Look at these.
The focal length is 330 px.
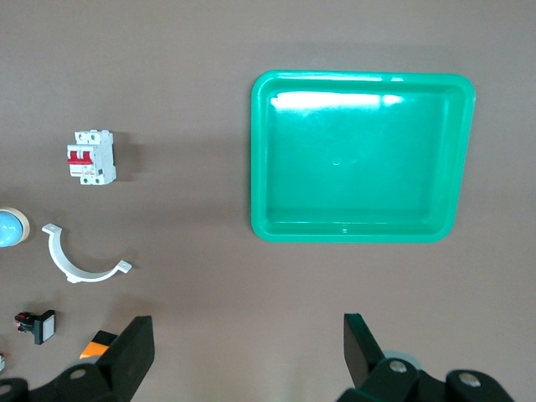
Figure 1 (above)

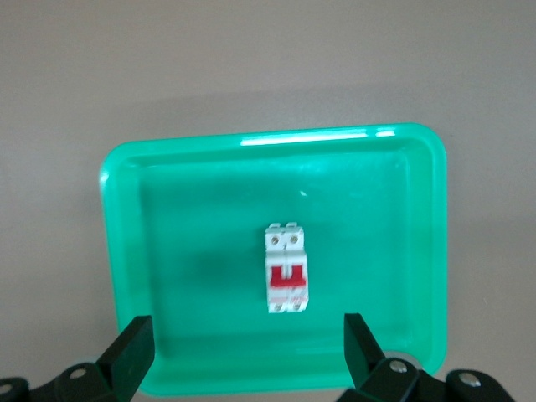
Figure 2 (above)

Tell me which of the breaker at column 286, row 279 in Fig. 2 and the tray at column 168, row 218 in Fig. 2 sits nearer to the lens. the breaker
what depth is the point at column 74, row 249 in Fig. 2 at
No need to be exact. 0.35 m
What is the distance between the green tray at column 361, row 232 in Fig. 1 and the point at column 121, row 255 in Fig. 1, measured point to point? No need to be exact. 0.41 m
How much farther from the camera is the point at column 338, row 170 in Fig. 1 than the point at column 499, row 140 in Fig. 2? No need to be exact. 0.20 m
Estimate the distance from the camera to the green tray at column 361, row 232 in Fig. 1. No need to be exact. 0.54 m
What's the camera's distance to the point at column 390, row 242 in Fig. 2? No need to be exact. 0.34 m
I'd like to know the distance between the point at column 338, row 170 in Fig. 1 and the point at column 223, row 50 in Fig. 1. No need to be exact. 0.25 m
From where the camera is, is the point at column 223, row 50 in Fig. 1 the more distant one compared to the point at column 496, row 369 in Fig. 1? nope
